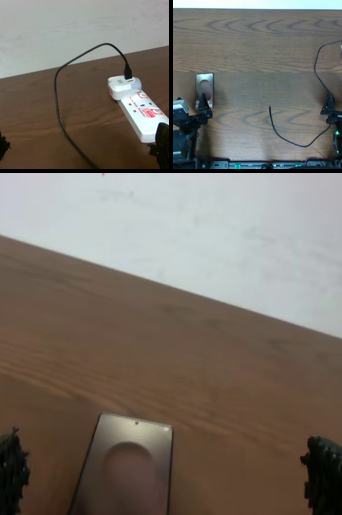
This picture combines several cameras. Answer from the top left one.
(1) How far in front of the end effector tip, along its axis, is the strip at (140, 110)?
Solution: About 18.7 cm.
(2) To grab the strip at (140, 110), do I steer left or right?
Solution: Right.
